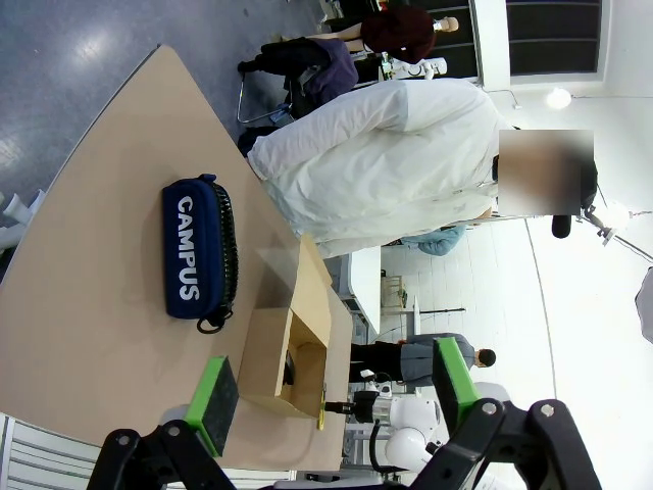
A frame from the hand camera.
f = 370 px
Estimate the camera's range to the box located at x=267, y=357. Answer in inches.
26.5
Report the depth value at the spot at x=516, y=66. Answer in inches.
174.4
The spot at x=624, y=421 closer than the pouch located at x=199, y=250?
Nope.
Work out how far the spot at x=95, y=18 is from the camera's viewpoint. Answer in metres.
1.193
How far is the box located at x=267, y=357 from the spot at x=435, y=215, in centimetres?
59.7
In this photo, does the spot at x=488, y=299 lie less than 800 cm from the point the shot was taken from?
Yep.
